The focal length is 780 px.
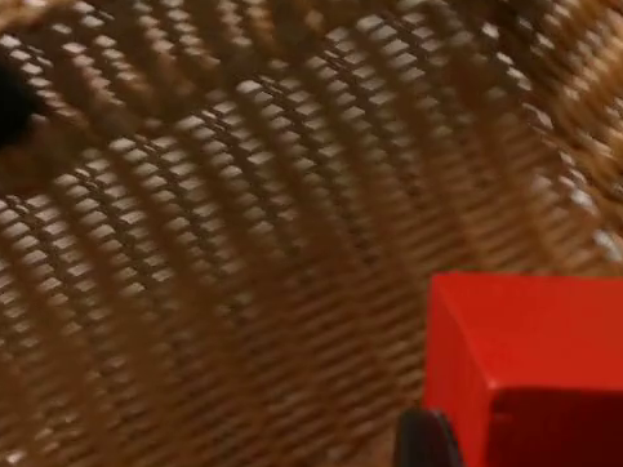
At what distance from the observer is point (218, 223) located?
0.979ft

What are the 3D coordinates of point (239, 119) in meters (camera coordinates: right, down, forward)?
(-0.027, -0.043, 0.299)

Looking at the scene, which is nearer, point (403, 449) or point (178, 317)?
point (403, 449)

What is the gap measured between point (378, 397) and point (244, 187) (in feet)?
0.308

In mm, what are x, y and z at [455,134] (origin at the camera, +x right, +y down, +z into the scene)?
(56, -38, 305)

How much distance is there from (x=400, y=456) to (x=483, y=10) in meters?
0.236

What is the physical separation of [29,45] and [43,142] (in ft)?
0.146

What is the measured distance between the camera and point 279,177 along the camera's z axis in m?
0.301

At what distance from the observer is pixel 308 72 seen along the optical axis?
30.3cm

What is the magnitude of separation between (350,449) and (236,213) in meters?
0.098

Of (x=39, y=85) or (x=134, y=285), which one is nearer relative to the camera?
(x=39, y=85)

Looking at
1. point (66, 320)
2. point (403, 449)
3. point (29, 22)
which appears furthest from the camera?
point (66, 320)

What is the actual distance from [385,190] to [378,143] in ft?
0.059

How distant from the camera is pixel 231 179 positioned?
29.8cm

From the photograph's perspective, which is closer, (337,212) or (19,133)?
(19,133)

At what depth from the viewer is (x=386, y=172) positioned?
304 mm

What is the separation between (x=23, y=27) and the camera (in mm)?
234

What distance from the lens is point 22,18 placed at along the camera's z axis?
0.232m

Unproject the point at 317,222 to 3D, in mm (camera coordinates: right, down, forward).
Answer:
(2, -4, 302)

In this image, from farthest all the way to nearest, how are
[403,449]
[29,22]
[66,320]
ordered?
1. [66,320]
2. [29,22]
3. [403,449]

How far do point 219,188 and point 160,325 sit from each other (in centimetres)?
5.6

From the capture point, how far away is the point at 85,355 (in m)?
0.289

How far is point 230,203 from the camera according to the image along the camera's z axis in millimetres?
299
